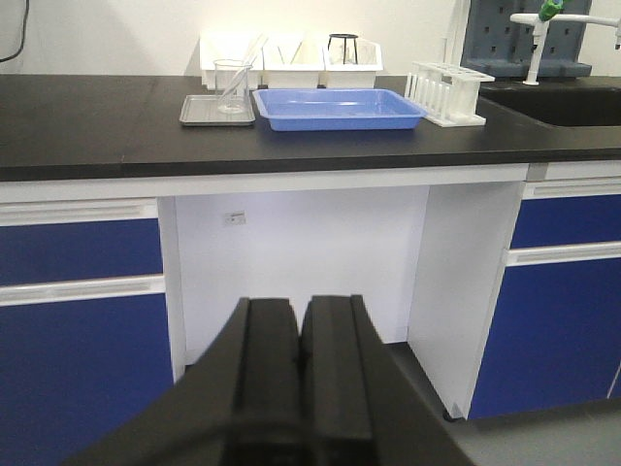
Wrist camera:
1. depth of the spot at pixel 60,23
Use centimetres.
Estimated at 129.5 centimetres.
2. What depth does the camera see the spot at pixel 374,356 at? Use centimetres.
That's 9.1 centimetres.
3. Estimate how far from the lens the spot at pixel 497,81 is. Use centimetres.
The spot at pixel 497,81 sits about 145.2 centimetres away.
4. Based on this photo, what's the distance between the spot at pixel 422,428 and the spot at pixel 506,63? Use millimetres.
1624 millimetres or so.
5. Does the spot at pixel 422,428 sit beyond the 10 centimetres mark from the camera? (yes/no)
No
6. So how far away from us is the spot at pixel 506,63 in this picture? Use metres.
The spot at pixel 506,63 sits about 1.486 metres away.
